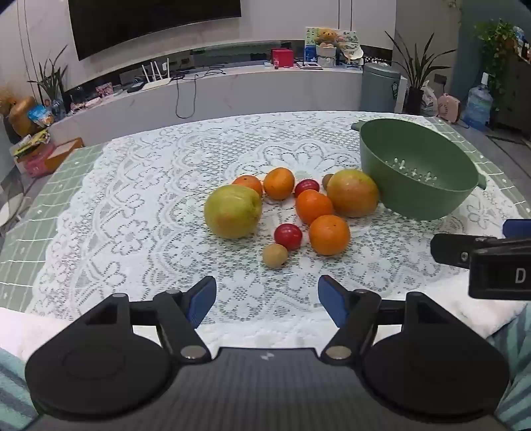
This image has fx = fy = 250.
### the large yellow-green apple at (233,208), width
6.6 centimeters

### Work out how far the large yellow-green apple at (233,208) is from the colander at (423,175).
34.5 centimeters

### The large yellow-green apple at (233,208) is how far from the camera?
26.3 centimeters

